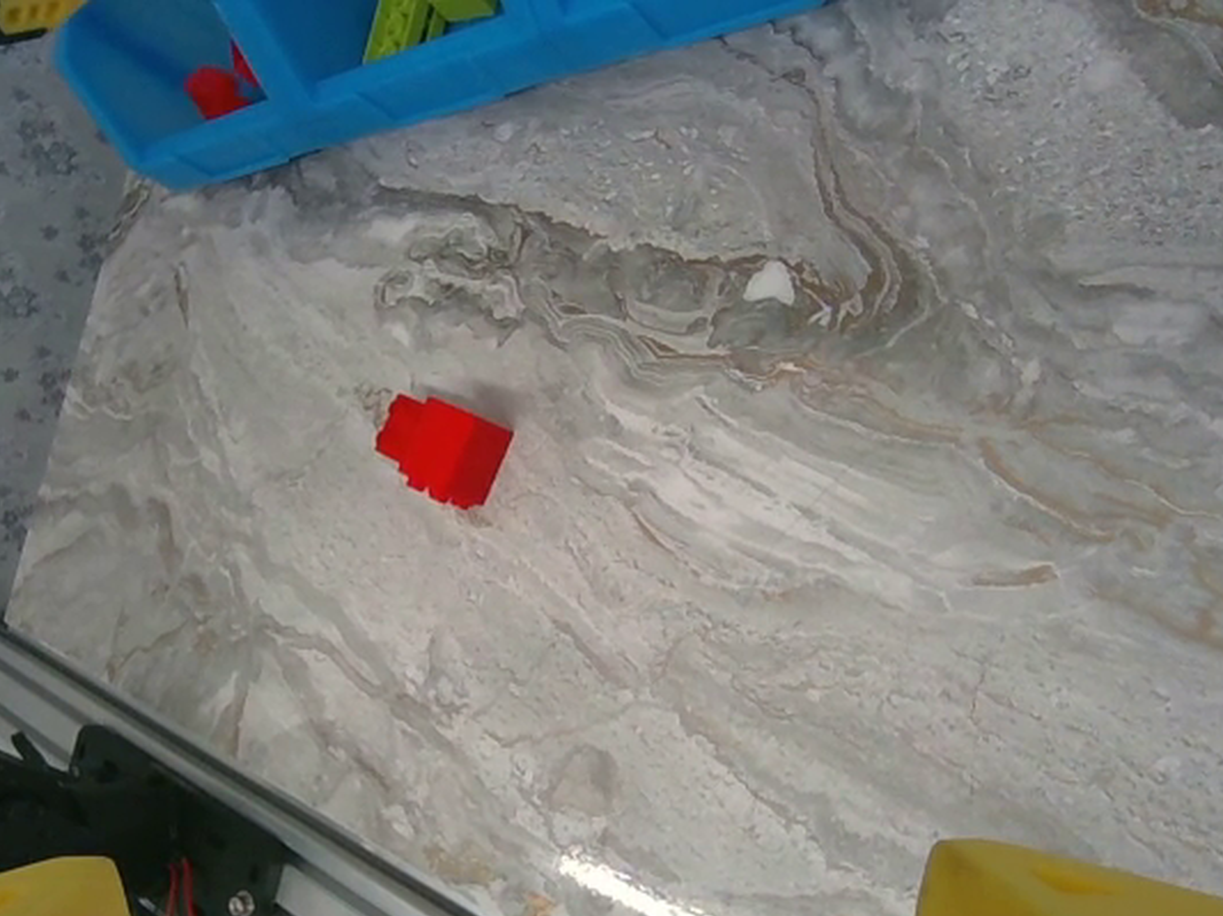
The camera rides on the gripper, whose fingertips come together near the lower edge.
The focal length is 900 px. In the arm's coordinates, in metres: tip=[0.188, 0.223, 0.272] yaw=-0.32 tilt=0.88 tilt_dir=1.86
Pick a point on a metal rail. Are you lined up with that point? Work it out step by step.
Metal rail: at (349, 885)
Spot straight below the gripper: (960, 799)
Offset right in the picture ≈ -0.283 m
Offset up in the picture ≈ -0.040 m
Picture right, in the arm's axes = (cos(yaw), sin(yaw)) = (cos(-0.32), sin(-0.32)) = (0.949, -0.315)
Picture up, in the arm's axes = (-sin(yaw), cos(yaw)) = (0.315, 0.949)
Move = offset right × picture right + offset up × picture up = -0.283 × (0.949, -0.315) + (-0.040) × (0.315, 0.949) = (-0.281, 0.051) m
Target = tip + move = (0.188, 0.223) + (-0.281, 0.051) = (-0.093, 0.274) m
Distance to move = √((-0.281)² + 0.051²) = 0.286 m
Lined up (within 0.02 m)? 0.286 ≥ 0.02, so no
